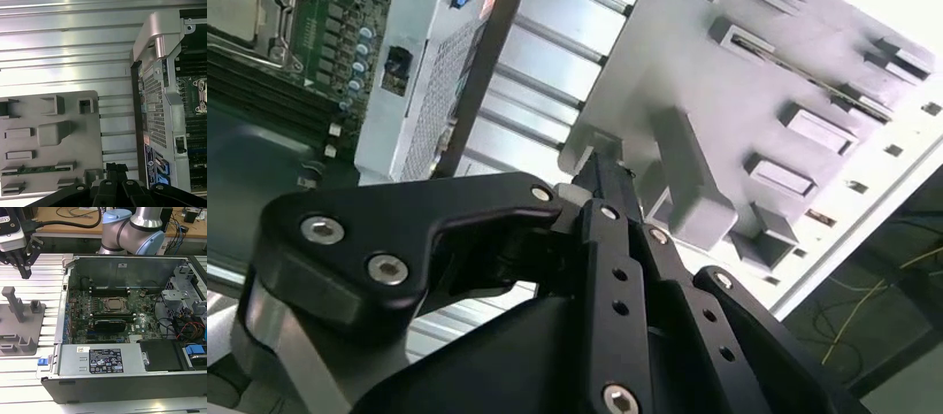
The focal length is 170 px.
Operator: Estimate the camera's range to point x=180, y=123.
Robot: The z-distance from the camera to point x=180, y=123 is 205 millimeters.
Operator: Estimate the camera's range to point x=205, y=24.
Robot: The z-distance from the camera to point x=205, y=24 is 219 millimeters.
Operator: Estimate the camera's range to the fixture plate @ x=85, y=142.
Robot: The z-distance from the camera to the fixture plate @ x=85, y=142 is 364 millimeters.
